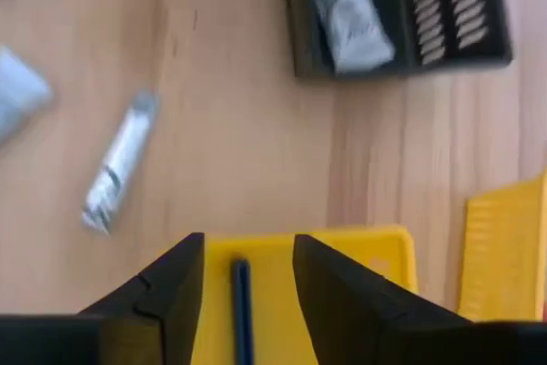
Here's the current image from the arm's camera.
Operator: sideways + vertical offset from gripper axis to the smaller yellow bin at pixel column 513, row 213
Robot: right by 153 mm, down by 27 mm
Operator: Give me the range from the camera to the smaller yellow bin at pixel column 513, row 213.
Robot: 196 mm
